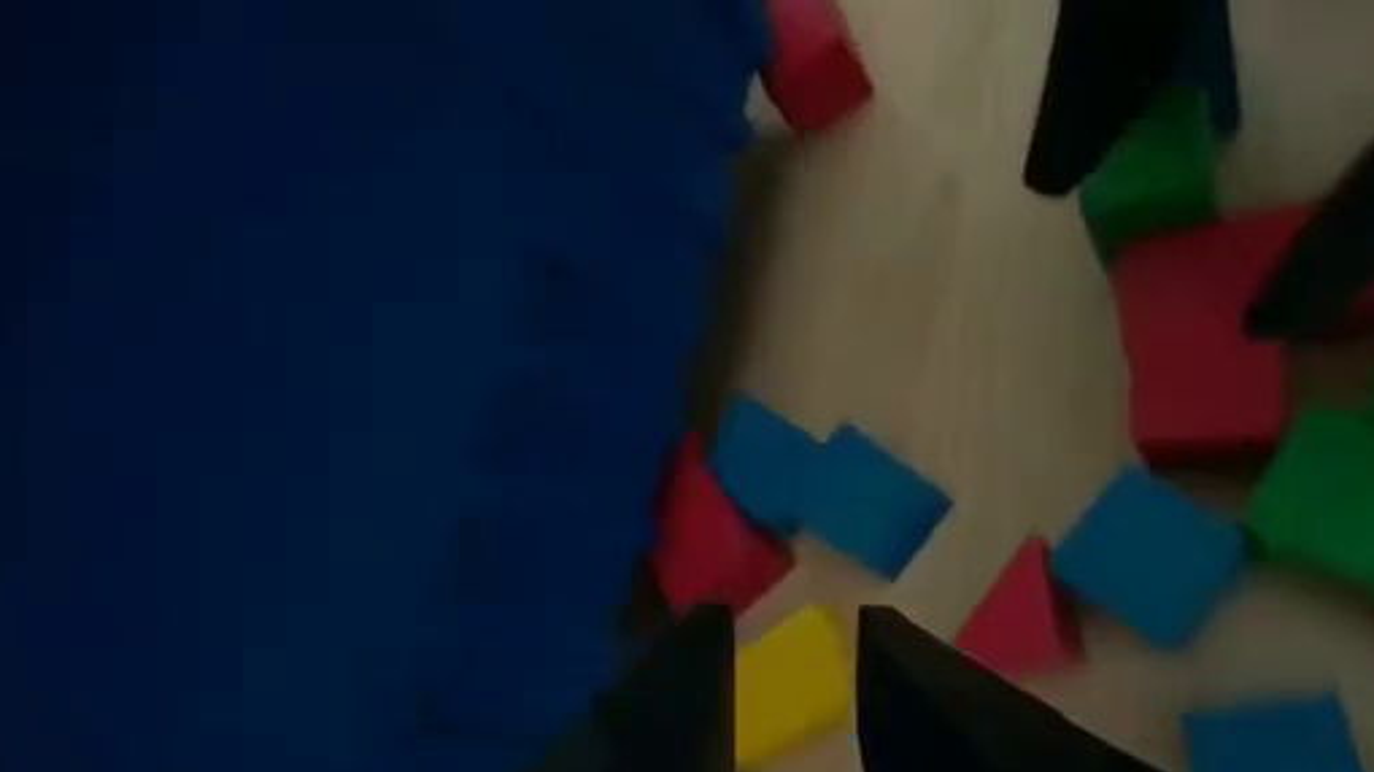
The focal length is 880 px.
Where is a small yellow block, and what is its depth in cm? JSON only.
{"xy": [792, 670], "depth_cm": 24.5}
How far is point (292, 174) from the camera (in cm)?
15.8
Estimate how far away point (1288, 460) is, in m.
0.178
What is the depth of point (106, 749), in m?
0.142
